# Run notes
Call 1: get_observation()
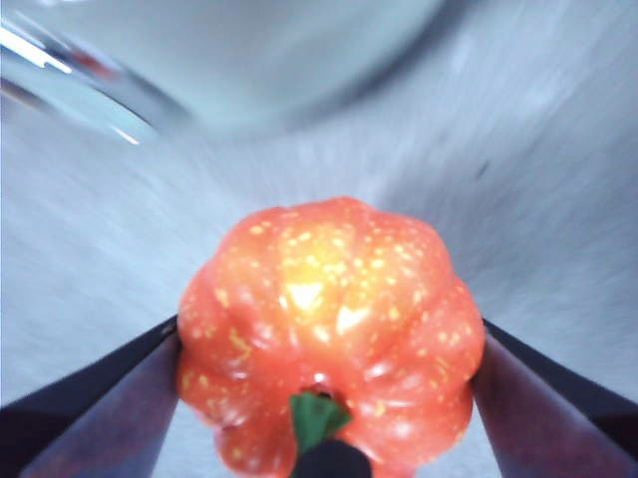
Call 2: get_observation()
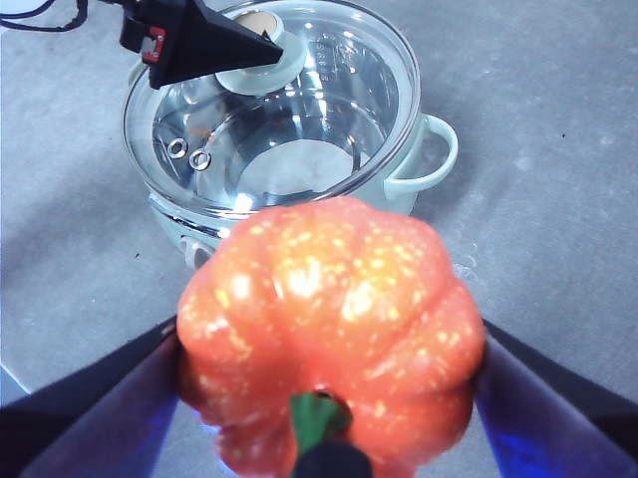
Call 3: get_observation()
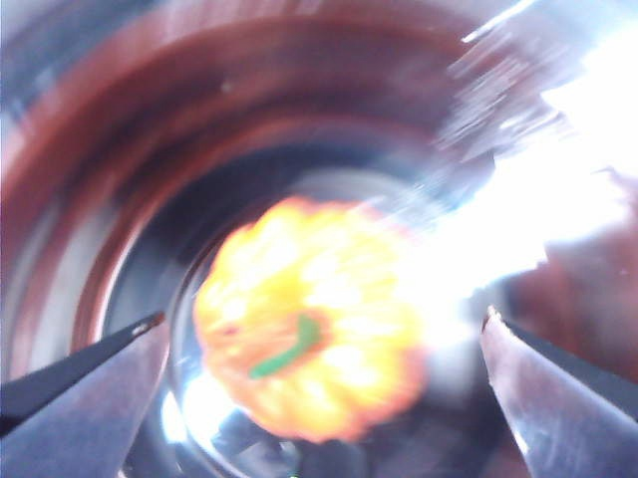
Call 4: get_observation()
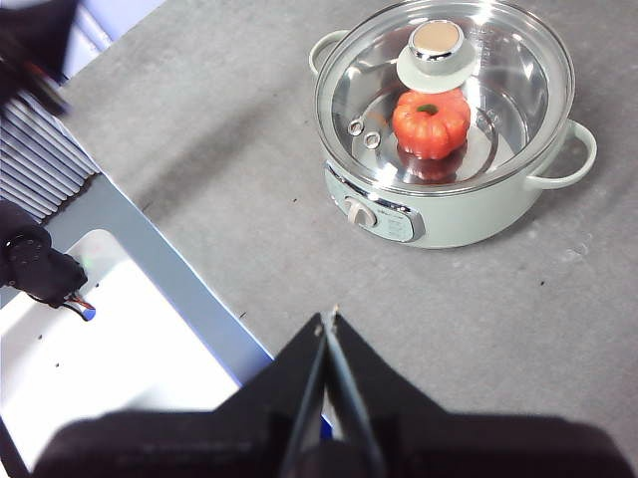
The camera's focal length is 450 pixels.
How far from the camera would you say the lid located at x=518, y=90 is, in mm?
466 millimetres
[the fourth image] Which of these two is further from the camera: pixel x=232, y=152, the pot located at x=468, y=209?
Pixel x=232, y=152
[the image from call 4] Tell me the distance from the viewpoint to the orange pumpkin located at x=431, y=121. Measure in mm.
450 millimetres
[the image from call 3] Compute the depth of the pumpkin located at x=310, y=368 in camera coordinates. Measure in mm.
134 millimetres
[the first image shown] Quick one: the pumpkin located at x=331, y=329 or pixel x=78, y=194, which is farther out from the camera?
Pixel x=78, y=194
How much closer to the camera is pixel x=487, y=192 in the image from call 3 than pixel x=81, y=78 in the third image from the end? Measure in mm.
444 millimetres
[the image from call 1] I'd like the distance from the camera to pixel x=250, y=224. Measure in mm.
108 millimetres
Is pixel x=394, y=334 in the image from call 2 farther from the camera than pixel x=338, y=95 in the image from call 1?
No
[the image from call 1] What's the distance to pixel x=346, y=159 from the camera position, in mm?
227 millimetres
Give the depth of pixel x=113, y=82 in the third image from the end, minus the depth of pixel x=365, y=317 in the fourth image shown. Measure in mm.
121 millimetres
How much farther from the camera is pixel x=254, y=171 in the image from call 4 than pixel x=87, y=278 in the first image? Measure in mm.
356 millimetres
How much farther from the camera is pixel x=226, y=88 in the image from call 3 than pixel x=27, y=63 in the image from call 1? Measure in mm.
54 millimetres
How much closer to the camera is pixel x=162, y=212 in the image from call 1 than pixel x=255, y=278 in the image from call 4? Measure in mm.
297 millimetres
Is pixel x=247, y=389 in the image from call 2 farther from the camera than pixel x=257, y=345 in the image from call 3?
No
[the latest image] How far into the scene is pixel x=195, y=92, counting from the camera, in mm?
686 millimetres
